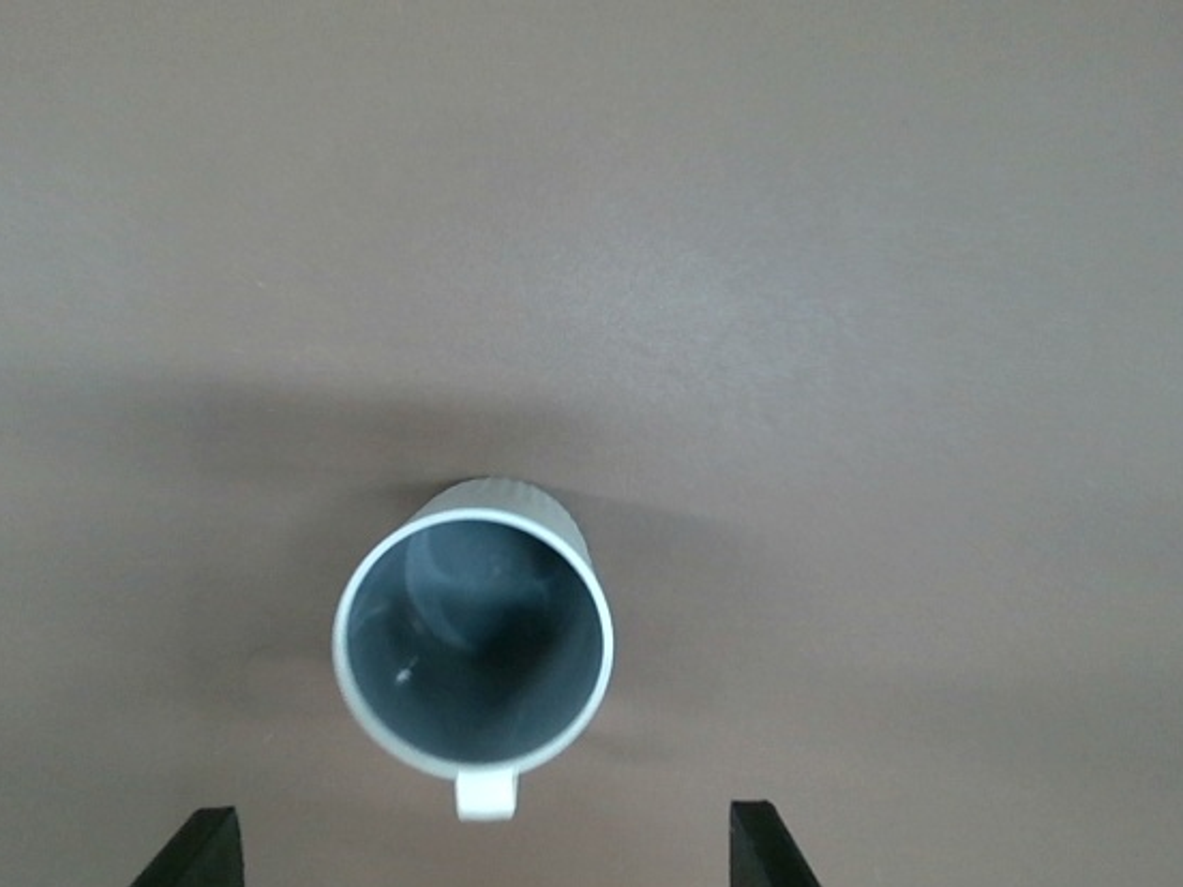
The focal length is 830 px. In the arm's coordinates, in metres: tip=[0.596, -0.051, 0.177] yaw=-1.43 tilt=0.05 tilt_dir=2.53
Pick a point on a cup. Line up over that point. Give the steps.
Cup: at (472, 637)
Going straight down, the gripper lands at: (524, 598)
Offset right in the picture ≈ -0.022 m
Offset up in the picture ≈ -0.016 m
Picture right, in the arm's axes = (cos(yaw), sin(yaw)) = (cos(-1.43), sin(-1.43)) = (0.140, -0.990)
Picture up, in the arm's axes = (-sin(yaw), cos(yaw)) = (0.990, 0.140)
Move = offset right × picture right + offset up × picture up = -0.022 × (0.140, -0.990) + (-0.016) × (0.990, 0.140) = (-0.019, 0.020) m
New position = tip + move = (0.596, -0.051) + (-0.019, 0.020) = (0.577, -0.031) m
Length of the move = √((-0.019)² + 0.020²) = 0.028 m
Lined up before the move (within 0.02 m)? 0.028 ≥ 0.02, so no
